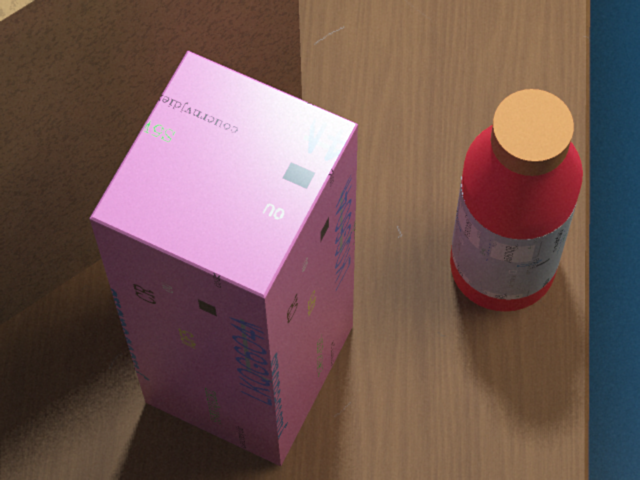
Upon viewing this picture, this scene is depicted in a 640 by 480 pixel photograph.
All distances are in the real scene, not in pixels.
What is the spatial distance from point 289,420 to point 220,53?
0.493 feet

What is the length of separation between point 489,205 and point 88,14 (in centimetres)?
17.7

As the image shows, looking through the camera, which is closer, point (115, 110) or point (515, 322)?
point (115, 110)

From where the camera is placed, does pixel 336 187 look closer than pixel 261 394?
Yes

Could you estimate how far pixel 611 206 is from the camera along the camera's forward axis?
63.27 inches

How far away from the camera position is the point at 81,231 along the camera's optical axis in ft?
2.573

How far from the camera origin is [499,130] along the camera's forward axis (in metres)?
0.693

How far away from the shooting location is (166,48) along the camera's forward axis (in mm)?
703

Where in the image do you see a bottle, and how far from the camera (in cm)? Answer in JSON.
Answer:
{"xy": [516, 203], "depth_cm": 71.4}

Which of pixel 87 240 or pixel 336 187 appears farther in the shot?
pixel 87 240

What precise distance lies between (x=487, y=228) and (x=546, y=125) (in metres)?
0.060

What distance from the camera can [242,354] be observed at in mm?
666

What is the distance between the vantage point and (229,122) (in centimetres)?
62.5

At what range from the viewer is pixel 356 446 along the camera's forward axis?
2.575 feet

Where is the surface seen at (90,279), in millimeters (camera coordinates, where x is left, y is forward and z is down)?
(101, 816, 17)

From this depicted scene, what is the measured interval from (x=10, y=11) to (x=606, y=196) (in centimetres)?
105.5

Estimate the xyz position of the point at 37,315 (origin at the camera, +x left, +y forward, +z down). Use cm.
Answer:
(12.3, 80.9, 3.3)

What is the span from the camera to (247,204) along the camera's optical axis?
61.3 centimetres
